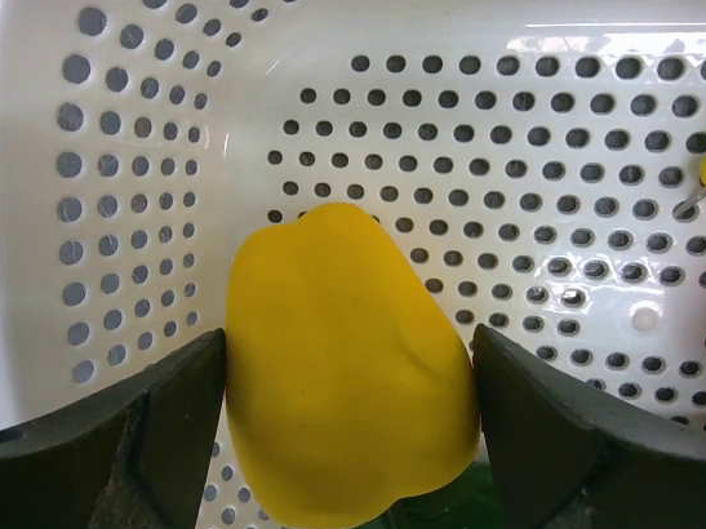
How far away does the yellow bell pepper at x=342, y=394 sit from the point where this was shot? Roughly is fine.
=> 0.13 m.
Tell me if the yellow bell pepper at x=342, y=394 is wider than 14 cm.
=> No.
